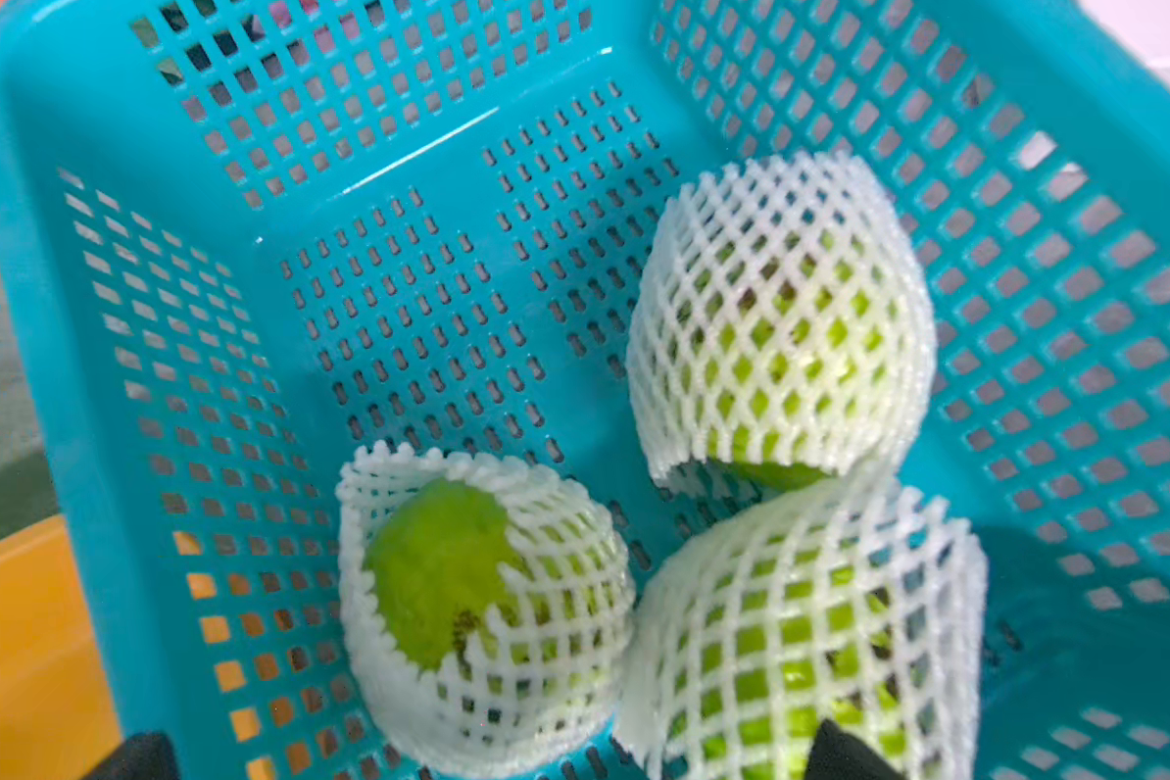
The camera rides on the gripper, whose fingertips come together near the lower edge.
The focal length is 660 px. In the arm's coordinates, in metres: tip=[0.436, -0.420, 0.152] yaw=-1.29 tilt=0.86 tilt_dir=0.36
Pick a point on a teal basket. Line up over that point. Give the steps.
Teal basket: pixel (72, 231)
Going straight down, the gripper lands at: (529, 733)
Offset right in the image ≈ -0.126 m
Offset up in the image ≈ 0.122 m
Image right, in the arm's axes = (cos(yaw), sin(yaw)) = (cos(-1.29), sin(-1.29)) = (0.277, -0.961)
Image up, in the arm's axes = (-sin(yaw), cos(yaw)) = (0.961, 0.277)
Move = offset right · image right + offset up · image up = -0.126 · (0.277, -0.961) + 0.122 · (0.961, 0.277) = (0.082, 0.155) m
Target = tip + move = (0.436, -0.420) + (0.082, 0.155) = (0.518, -0.265) m
Distance to move = √(0.082² + 0.155²) = 0.175 m
Lined up to begin with (within 0.02 m)? 0.175 ≥ 0.02, so no
